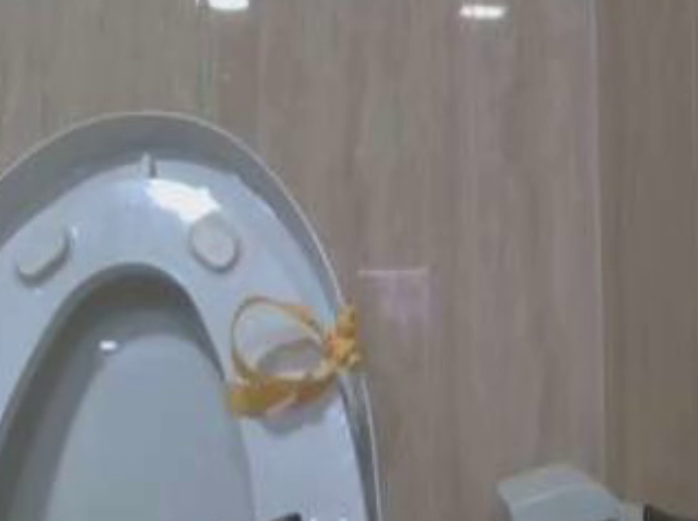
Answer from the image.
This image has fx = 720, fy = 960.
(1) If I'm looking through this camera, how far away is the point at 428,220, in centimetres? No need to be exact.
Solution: 81 centimetres.
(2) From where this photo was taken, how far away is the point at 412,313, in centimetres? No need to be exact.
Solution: That's 80 centimetres.
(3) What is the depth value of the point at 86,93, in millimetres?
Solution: Depth: 824 millimetres.
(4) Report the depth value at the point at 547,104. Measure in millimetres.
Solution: I'd estimate 827 millimetres.
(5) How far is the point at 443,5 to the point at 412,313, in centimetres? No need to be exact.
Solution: My estimate is 27 centimetres.
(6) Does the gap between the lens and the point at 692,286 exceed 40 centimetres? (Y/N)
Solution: Y
